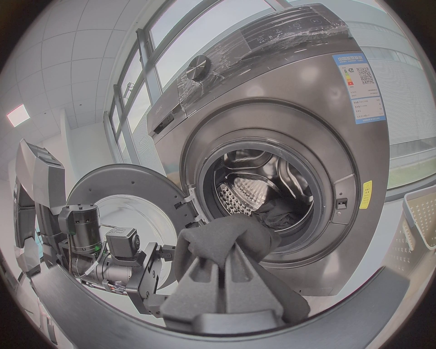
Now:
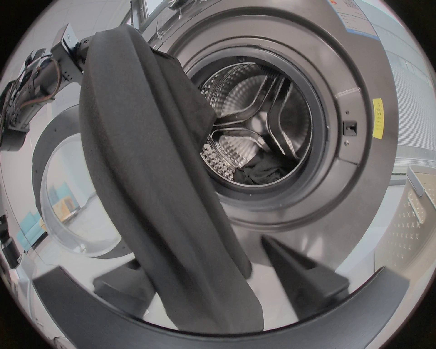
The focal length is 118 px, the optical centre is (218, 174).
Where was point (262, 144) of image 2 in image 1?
[273, 185]
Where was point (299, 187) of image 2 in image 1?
[302, 240]
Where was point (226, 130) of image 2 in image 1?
[240, 173]
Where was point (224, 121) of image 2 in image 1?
[238, 166]
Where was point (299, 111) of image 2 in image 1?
hidden
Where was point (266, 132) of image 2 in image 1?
[276, 175]
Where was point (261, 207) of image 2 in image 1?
[274, 251]
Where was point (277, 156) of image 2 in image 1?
[287, 202]
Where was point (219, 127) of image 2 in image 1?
[234, 170]
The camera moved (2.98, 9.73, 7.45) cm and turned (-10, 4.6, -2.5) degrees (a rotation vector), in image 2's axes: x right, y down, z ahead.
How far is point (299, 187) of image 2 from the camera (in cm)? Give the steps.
In image 1: (302, 240)
Lens distortion: too large to triangulate
Depth ≈ 17.9 cm
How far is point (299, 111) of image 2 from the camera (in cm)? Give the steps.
In image 1: hidden, so can't triangulate
Depth ≈ 32.9 cm
